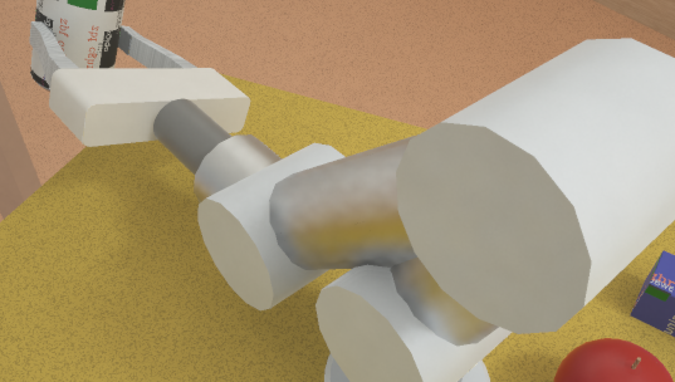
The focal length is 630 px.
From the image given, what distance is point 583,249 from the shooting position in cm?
19.5

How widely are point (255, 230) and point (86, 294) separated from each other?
0.194 metres

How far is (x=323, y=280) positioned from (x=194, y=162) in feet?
0.470

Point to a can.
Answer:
(79, 14)

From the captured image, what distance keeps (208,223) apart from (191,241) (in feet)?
0.399

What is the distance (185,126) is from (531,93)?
32.6 cm

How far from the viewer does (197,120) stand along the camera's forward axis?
49.4 centimetres

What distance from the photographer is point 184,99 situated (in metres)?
0.514

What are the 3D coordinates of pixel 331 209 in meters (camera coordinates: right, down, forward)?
(-0.003, 0.010, 0.335)

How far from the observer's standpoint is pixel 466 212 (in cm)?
22.9

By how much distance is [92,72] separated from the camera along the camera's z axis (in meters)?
0.506

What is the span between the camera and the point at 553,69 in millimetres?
241

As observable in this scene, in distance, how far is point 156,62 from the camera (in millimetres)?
612

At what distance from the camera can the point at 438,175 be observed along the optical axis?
0.232m

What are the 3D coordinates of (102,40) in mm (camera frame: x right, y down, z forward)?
(-218, -139, 592)
